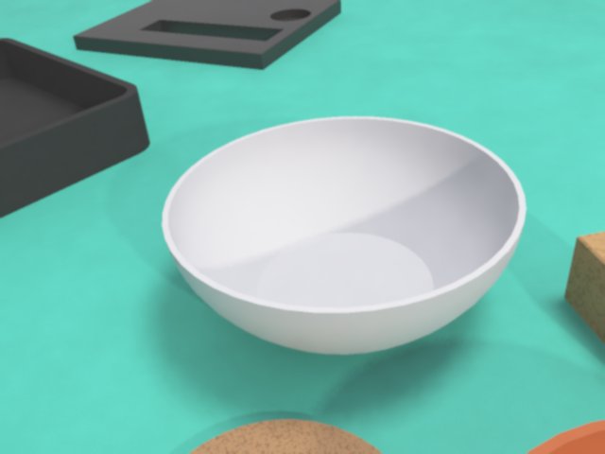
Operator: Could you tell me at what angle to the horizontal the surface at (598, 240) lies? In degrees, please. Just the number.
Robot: 0
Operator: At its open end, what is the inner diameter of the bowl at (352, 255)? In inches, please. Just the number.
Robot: 5.4
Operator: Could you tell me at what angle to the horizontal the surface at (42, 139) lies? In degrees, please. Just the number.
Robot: 90
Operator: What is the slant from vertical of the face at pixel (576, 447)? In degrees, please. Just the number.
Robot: 16
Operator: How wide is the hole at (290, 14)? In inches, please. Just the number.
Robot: 1.5
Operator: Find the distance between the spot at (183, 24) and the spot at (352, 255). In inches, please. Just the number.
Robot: 15.4
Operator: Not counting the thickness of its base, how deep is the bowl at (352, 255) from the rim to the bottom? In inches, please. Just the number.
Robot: 1.9
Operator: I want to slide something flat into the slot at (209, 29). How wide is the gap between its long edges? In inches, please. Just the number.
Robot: 1.3
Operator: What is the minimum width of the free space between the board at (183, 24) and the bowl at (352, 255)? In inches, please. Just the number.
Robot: 8.5
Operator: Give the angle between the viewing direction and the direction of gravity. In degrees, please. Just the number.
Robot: 56
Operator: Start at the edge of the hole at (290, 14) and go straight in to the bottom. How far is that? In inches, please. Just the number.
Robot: 0.3
